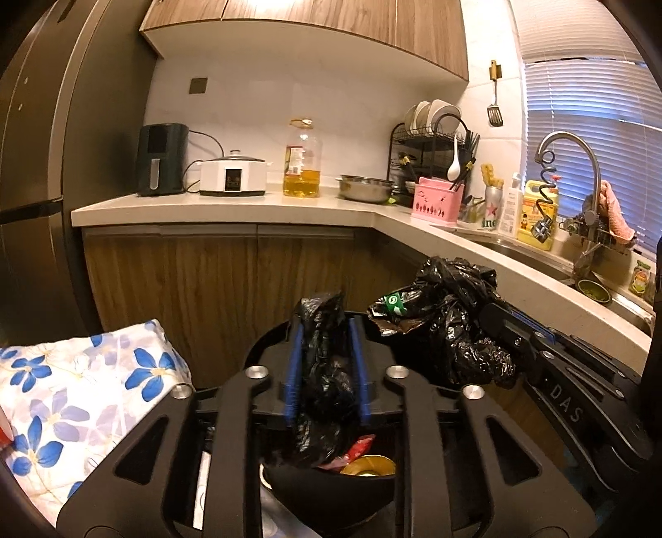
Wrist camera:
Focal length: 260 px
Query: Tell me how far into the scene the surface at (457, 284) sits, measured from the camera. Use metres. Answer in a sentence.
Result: The distance from the camera to the surface at (457, 284) is 0.145 metres.
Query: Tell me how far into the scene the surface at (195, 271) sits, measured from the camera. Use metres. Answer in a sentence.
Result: The distance from the camera to the surface at (195, 271) is 0.663 metres.
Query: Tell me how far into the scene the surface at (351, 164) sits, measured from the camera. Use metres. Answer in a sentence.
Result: The distance from the camera to the surface at (351, 164) is 1.235 metres.
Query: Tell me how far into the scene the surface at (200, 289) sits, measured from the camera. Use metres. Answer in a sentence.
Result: The distance from the camera to the surface at (200, 289) is 0.684 metres.
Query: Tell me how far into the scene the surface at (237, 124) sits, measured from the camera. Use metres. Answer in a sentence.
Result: The distance from the camera to the surface at (237, 124) is 1.010 metres.
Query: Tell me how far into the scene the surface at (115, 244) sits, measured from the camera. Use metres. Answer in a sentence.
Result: The distance from the camera to the surface at (115, 244) is 0.556 metres.
